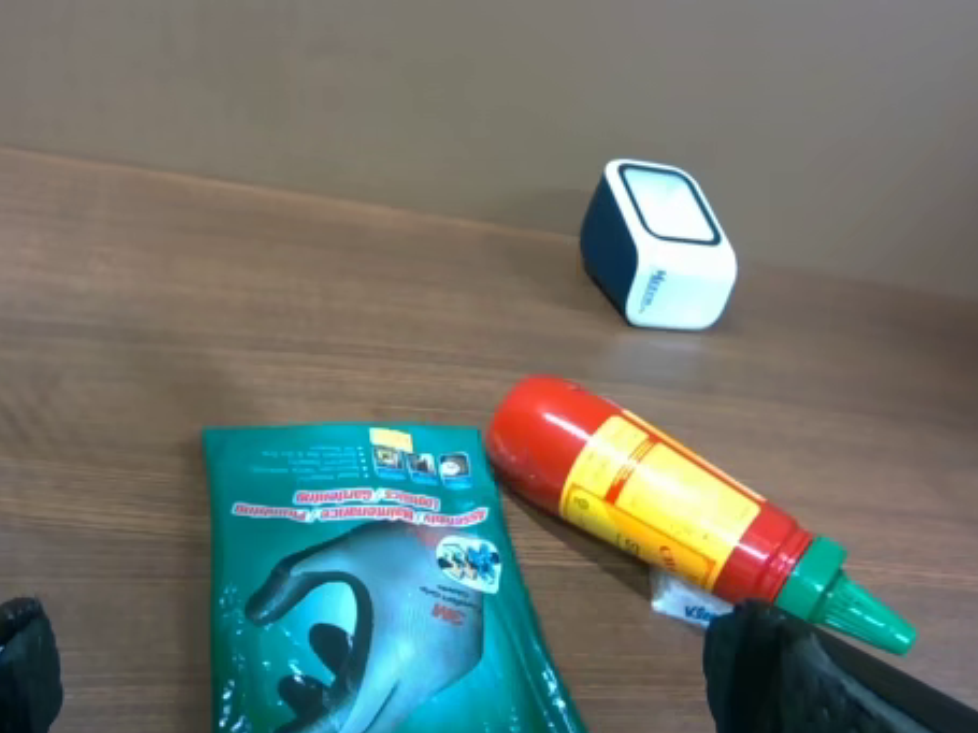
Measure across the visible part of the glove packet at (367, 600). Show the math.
Real size ≈ 12.5 cm
Edge pixels: (213, 605), (527, 596)
Size in pixels = sqrt((527 - 213)^2 + (605 - 596)^2) = 314 px
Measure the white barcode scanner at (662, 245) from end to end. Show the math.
Real size ≈ 11.9 cm
Edge pixels: (580, 236), (734, 253)
Size in pixels = sqrt((734 - 580)^2 + (253 - 236)^2) = 155 px
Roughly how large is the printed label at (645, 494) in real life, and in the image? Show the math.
Real size ≈ 7.1 cm
Edge pixels: (581, 455), (731, 548)
Size in pixels = sqrt((731 - 581)^2 + (548 - 455)^2) = 176 px
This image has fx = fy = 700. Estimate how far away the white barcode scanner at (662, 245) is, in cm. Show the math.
Depth = focal length * real size / size in pixels = 700 * 11.9 / 155 = 53.7 cm
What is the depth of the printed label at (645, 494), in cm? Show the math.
Depth = focal length * real size / size in pixels = 700 * 7.1 / 176 = 28.2 cm
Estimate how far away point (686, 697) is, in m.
0.28
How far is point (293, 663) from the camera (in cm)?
24.0
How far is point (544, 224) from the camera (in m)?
0.64
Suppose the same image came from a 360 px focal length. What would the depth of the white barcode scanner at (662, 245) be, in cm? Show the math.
Depth = focal length * real size / size in pixels = 360 * 11.9 / 155 = 27.6 cm
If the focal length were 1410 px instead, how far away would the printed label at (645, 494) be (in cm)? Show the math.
Depth = focal length * real size / size in pixels = 1410 * 7.1 / 176 = 56.9 cm
